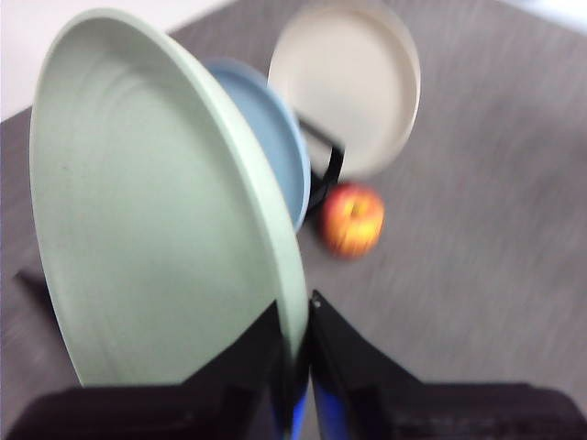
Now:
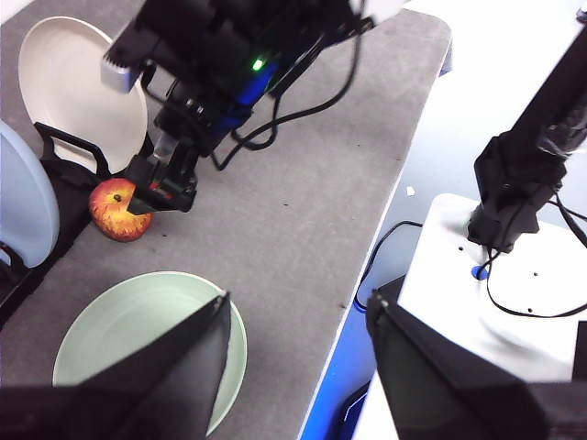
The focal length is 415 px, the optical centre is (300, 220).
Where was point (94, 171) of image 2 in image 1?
[319, 169]
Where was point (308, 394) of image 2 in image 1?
out of view
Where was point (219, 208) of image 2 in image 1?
[449, 250]
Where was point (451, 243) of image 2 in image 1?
out of view
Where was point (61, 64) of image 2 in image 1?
[324, 45]
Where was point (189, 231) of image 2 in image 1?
[410, 268]
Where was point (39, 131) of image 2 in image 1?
hidden
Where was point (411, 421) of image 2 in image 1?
on the gripper
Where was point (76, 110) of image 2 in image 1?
[320, 98]
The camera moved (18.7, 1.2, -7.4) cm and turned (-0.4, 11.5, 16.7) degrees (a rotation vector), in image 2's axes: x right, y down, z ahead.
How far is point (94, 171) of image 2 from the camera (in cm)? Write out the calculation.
Match in image 1: (319, 169)
Lens distortion: small
With the camera's turn undone = (319, 169) rotated by (0.4, -11.5, -16.7) degrees = (220, 174)
Parallax in x = 220 − 94 = 126 px
Pixels from centre = 220 − 300 = -80 px
Depth = (focal length × move right − pixels from centre × move ahead) ÷ parallax = (415 × 18.7 − (-80) × (-7.4)) ÷ 126 = (7760.5 − 592) ÷ 126 = 7168.5 ÷ 126 = 56.9 cm
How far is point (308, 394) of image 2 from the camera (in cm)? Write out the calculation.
Match in image 1: out of view, so can't triangulate
Depth ≈ 44.9 cm
